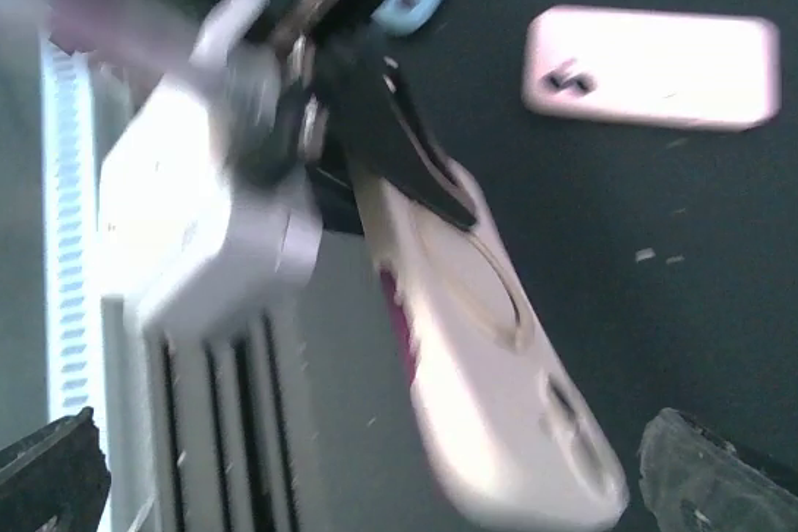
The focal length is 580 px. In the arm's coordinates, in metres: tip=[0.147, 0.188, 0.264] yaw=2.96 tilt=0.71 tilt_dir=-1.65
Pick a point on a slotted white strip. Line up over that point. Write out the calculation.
Slotted white strip: pixel (75, 317)
Spot straight below the gripper: (409, 408)
Error right in the picture ≈ -0.225 m
Error up in the picture ≈ 0.057 m
Picture right, in the arm's axes = (cos(yaw), sin(yaw)) = (cos(2.96), sin(2.96)) = (-0.984, 0.181)
Picture up, in the arm's axes = (-sin(yaw), cos(yaw)) = (-0.181, -0.984)
Move = error right × picture right + error up × picture up = -0.225 × (-0.984, 0.181) + 0.057 × (-0.181, -0.984) = (0.211, -0.097) m
New position = tip + move = (0.147, 0.188) + (0.211, -0.097) = (0.358, 0.091) m
Distance to move = √(0.211² + (-0.097)²) = 0.232 m
Lined up before moving (within 0.02 m)? 0.232 ≥ 0.02, so no
